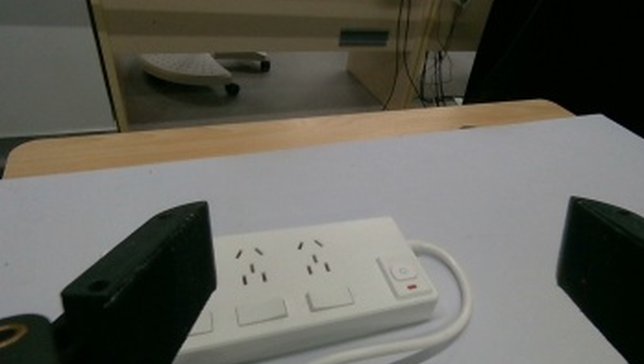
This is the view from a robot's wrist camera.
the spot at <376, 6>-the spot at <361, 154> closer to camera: spot at <361, 154>
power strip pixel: <309, 279>
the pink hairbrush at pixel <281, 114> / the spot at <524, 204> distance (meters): Not visible.
